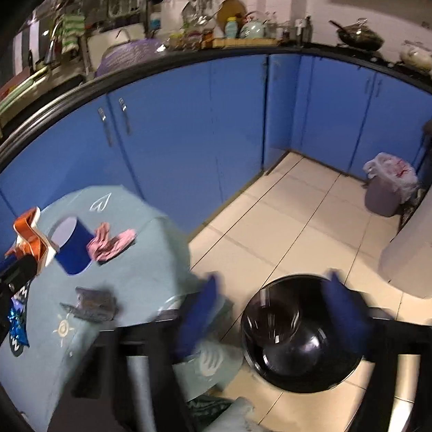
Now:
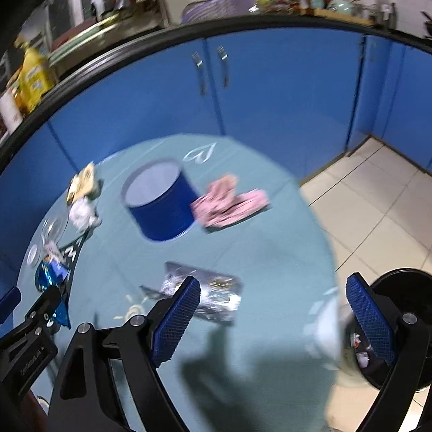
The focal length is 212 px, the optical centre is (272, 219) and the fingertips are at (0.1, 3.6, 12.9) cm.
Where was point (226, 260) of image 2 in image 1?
[109, 283]
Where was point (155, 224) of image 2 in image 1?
[69, 263]
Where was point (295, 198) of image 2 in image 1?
[155, 232]
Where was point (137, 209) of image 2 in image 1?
[57, 253]
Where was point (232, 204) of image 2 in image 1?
[111, 243]
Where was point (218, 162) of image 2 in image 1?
[111, 209]
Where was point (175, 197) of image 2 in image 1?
[77, 242]
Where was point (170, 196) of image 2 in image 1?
[73, 241]
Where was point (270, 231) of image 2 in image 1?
[137, 259]
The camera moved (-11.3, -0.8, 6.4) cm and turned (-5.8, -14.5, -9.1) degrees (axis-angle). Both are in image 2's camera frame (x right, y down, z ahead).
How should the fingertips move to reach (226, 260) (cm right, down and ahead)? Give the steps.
Match in image 1: (109, 283)
Lens distortion: too large to triangulate
Depth: about 18.2 cm
Right of the camera: about -4.1 cm
Down from the camera: about 3.6 cm
Offset = (right, down, depth) - fingertips = (-4.1, 3.6, 18.2) - (0.1, 3.6, 12.9) = (-4.2, 0.0, 5.3) cm
Between the fingers? no
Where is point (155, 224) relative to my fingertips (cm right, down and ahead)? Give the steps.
Match in image 1: (69, 263)
Lens distortion: too large to triangulate
Depth: about 18.0 cm
Right of the camera: about -11.2 cm
Down from the camera: about 0.5 cm
Offset = (right, down, depth) - fingertips = (-11.2, 0.5, 18.0) - (0.1, 3.6, 12.9) = (-11.3, -3.1, 5.1) cm
Between the fingers? no
